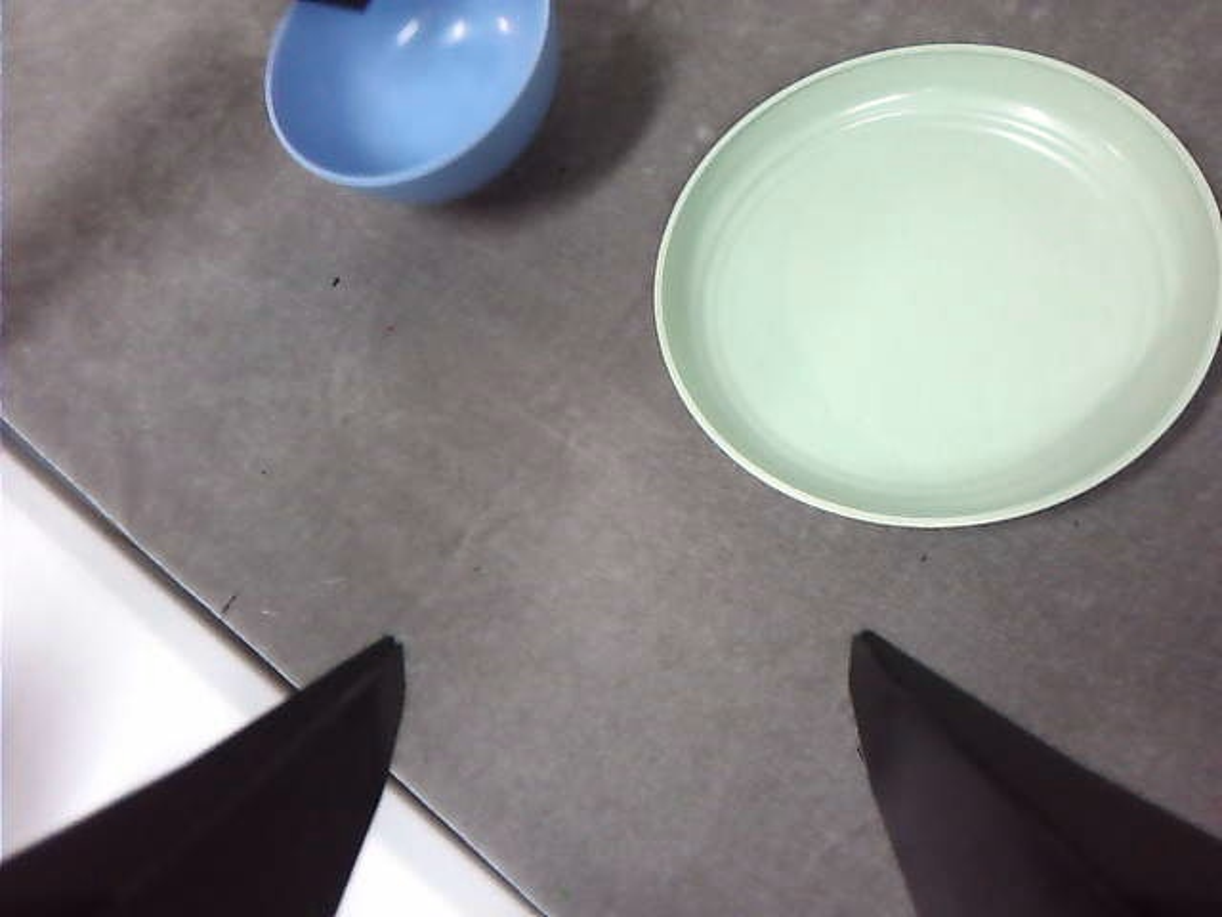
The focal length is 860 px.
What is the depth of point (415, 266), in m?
0.408
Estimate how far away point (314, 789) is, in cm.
9.4
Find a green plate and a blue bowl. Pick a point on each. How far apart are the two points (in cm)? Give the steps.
Green plate: at (940, 300), depth ≈ 33.9 cm
Blue bowl: at (405, 100), depth ≈ 43.4 cm
Offset across the image ≈ 26.2 cm
Depth offset = 43.4 - 33.9 = 9.5 cm
Total distance = sqrt(offset across the image^2 + depth offset^2) = sqrt(26.2^2 + 9.5^2) = 27.9 cm
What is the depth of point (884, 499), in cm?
31.2
